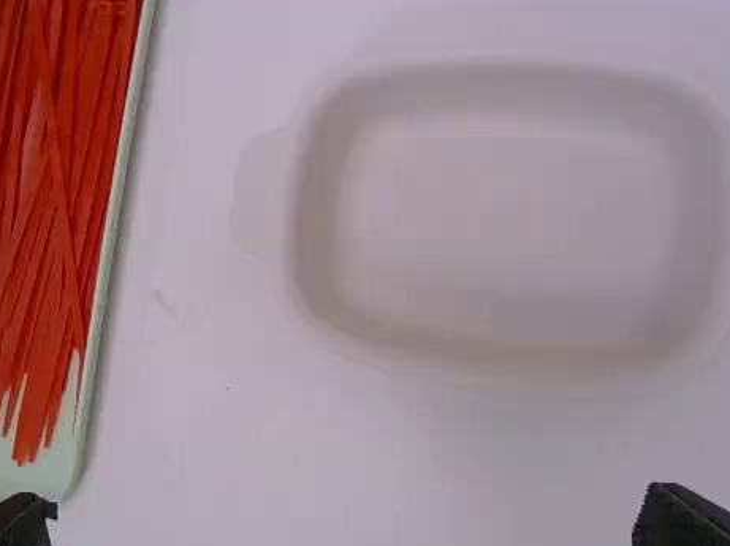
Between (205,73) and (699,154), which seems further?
(205,73)

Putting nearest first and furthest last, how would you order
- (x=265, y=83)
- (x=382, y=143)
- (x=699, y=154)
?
(x=699, y=154) → (x=382, y=143) → (x=265, y=83)

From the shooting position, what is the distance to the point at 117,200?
1.130 ft

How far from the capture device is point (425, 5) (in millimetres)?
327

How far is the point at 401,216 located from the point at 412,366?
7.8cm

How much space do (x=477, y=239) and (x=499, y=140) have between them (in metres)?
0.050

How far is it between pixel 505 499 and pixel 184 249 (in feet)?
0.689

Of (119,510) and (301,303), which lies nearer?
(301,303)

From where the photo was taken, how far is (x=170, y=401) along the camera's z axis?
1.087 feet

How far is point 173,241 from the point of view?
0.342 metres

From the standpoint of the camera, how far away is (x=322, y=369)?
315 millimetres

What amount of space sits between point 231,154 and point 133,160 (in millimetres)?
61

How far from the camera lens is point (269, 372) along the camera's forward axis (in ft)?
1.053

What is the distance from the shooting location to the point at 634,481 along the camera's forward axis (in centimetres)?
27.8

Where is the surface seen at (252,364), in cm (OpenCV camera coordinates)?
(-5.9, 4.8, 32.3)

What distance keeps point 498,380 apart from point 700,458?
97 mm

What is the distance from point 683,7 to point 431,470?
250mm

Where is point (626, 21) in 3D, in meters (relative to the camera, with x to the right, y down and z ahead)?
(0.125, -0.120, 0.304)

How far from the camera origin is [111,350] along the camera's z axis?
1.122 ft

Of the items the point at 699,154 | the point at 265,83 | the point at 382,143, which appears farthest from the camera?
the point at 265,83

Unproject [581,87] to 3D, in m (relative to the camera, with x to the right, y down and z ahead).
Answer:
(0.097, -0.083, 0.284)

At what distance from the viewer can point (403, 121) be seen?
0.316 m

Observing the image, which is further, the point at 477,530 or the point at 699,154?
the point at 477,530
